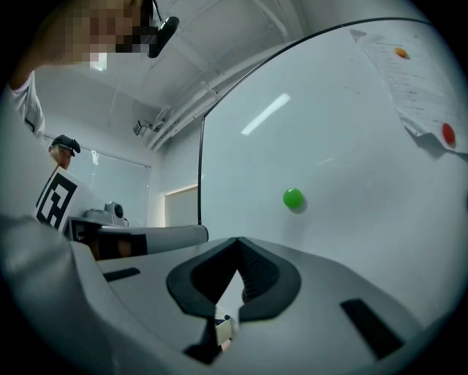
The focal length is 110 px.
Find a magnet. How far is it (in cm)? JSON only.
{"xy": [294, 197], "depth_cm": 15.1}
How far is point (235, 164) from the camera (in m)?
0.26
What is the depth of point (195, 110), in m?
1.43
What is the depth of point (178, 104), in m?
1.65
